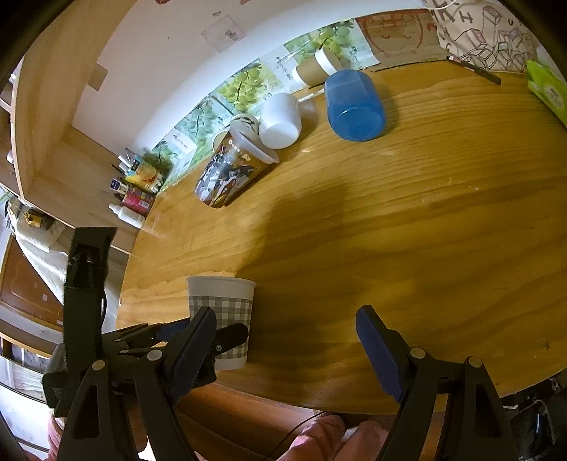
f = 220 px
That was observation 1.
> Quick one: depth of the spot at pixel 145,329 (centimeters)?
16.2 centimeters
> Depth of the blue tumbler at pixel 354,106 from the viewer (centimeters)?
18.3 centimeters
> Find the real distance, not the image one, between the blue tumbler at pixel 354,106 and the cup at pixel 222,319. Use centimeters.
24.4 centimeters
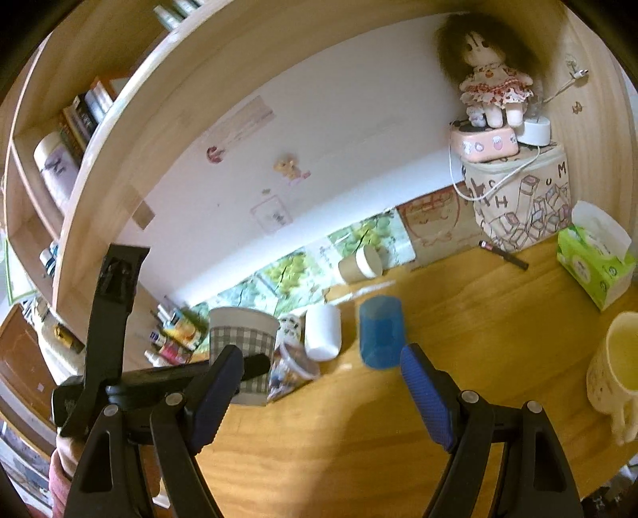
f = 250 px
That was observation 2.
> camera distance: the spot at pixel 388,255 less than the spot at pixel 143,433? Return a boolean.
False
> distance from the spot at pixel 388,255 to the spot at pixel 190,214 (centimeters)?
46.4 centimeters
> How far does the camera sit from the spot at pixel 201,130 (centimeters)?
37.6 centimeters
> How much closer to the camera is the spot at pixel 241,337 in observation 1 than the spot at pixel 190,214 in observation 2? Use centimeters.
33.4 centimeters
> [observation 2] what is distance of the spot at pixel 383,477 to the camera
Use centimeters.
21.9 centimeters
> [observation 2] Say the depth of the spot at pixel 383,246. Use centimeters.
51.9 centimeters
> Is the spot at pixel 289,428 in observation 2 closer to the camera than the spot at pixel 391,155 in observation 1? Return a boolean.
False
